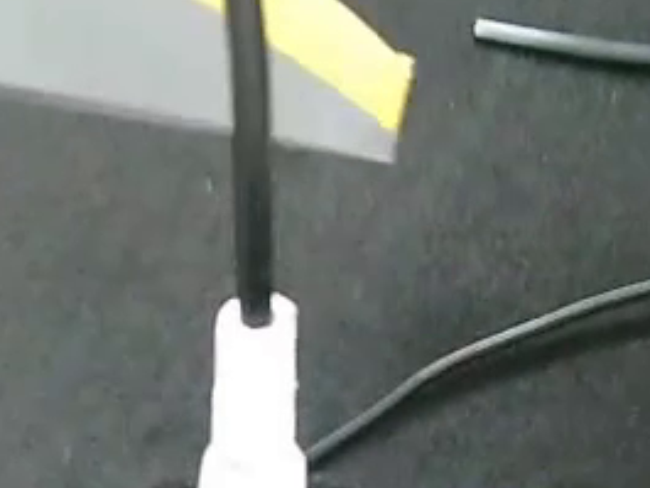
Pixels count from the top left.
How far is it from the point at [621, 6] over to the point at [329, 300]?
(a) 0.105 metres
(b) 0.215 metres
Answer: a
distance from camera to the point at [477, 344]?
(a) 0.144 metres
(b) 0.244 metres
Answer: b
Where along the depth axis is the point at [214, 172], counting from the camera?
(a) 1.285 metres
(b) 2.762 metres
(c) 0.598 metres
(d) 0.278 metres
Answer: d
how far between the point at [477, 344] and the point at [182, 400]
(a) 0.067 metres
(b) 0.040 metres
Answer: a
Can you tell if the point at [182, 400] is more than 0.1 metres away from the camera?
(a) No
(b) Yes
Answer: b
